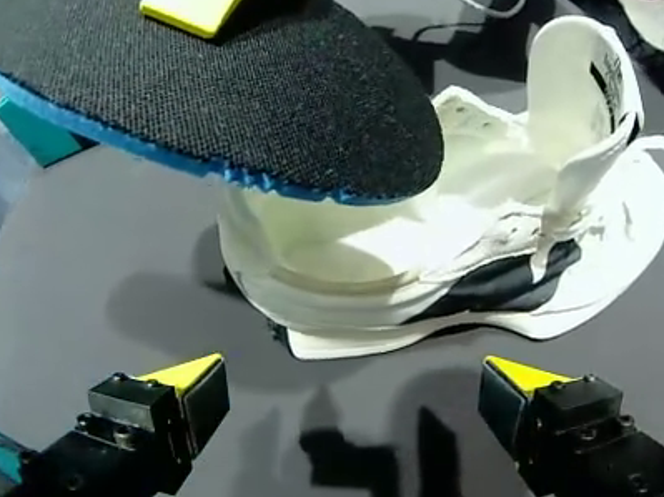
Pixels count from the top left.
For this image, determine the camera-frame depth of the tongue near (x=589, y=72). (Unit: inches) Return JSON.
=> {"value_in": 3}
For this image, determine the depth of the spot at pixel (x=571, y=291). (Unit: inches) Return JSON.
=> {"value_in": 6}
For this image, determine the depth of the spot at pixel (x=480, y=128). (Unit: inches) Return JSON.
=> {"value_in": 6}
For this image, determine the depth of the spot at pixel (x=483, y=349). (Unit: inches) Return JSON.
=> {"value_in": 8}
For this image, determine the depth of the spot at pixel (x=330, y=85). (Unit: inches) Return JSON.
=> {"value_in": 3}
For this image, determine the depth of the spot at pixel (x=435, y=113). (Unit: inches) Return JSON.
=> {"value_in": 4}
